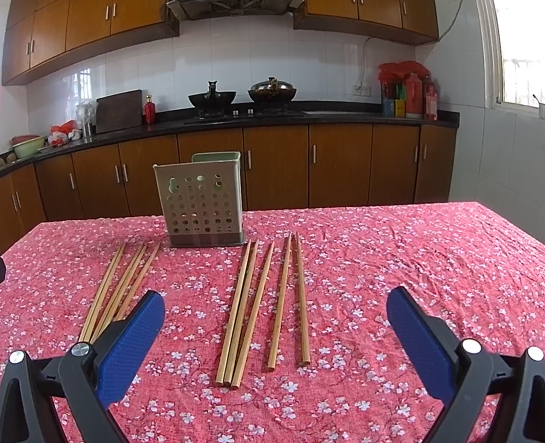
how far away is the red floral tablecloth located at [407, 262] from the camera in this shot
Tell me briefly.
Around 36.9 cm.
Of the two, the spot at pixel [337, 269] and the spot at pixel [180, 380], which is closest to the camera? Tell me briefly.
It's the spot at pixel [180, 380].
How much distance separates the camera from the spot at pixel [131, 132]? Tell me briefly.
Roughly 145.8 cm from the viewpoint.
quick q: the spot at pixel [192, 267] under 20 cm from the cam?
no
